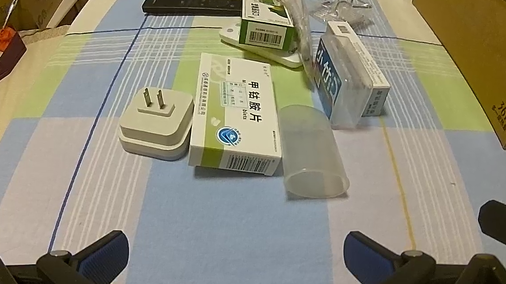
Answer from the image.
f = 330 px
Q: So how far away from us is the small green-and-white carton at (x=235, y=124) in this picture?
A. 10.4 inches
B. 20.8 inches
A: A.
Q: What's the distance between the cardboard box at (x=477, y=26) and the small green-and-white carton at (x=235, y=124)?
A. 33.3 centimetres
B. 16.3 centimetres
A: A.
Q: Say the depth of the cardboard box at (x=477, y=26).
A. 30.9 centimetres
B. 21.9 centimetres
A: A.
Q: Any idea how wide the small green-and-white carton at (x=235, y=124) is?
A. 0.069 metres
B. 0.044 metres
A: A.
